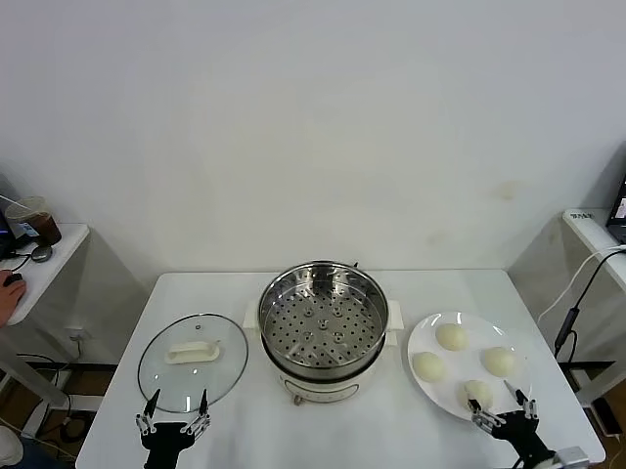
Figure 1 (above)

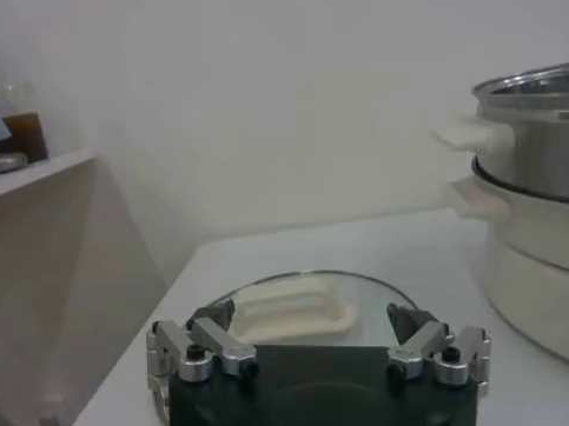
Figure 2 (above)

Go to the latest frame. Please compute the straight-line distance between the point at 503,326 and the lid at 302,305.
About 7.7 inches
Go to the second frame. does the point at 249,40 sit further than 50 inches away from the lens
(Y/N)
N
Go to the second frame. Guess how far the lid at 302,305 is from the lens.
About 15.3 inches
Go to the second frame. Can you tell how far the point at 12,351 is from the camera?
About 35.8 inches
